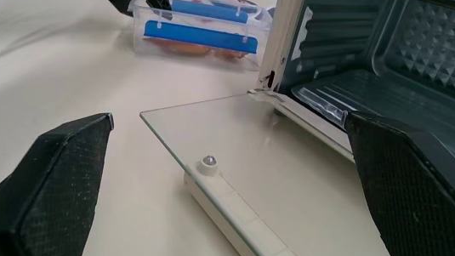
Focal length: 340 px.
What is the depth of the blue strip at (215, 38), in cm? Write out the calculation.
Actual span ~ 14.8 cm
Edge pixels: (146, 27), (257, 46)
Apparent span = sqrt((257 - 146)**2 + (46 - 27)**2) = 113 px
Distance = focal length * actual span / apparent span = 340 * 14.8 / 113 = 44.5 cm
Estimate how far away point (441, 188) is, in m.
0.06
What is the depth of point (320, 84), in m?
0.37
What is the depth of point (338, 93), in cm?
35.9
